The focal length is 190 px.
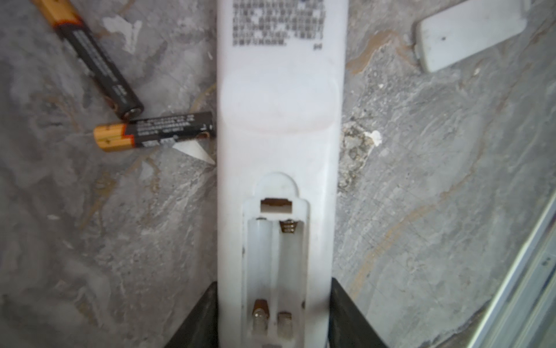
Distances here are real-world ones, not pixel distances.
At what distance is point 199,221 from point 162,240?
0.70 inches

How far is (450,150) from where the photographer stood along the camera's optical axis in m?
0.116

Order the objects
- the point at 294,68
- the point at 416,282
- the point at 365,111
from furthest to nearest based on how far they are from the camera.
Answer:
the point at 416,282 → the point at 365,111 → the point at 294,68

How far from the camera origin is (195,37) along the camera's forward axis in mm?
83

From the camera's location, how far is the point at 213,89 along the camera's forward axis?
87 mm

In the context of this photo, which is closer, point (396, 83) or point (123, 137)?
point (123, 137)

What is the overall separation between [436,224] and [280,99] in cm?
12.4

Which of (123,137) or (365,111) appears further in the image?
(365,111)

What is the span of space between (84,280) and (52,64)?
3.27 inches

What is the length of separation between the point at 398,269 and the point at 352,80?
4.22 inches

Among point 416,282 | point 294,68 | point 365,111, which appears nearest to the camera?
point 294,68

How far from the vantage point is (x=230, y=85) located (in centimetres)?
7.0

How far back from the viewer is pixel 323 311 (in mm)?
77

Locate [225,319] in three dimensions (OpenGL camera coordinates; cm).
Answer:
(-1.8, -5.1, -7.6)

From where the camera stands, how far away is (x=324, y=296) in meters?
0.076

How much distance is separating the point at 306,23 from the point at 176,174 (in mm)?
77

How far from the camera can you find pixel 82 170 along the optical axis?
0.080 m

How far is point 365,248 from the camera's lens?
11.2cm

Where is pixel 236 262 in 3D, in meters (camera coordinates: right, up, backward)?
(-0.013, -0.029, -0.074)

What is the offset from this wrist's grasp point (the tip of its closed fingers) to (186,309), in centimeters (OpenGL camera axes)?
(-4.2, -0.9, -0.2)

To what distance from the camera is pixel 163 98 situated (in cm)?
8.3

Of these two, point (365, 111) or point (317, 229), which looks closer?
point (317, 229)

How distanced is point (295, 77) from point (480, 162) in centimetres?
13.5

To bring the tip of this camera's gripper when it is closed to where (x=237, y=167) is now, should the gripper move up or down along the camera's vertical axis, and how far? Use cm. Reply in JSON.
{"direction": "up", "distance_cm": 5.5}

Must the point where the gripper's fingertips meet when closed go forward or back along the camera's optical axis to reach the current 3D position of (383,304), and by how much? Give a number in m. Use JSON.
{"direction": "forward", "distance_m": 0.026}

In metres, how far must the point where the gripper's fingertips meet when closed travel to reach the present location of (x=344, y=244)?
0.047

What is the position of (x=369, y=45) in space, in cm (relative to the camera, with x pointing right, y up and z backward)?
(4.9, 6.3, -9.8)
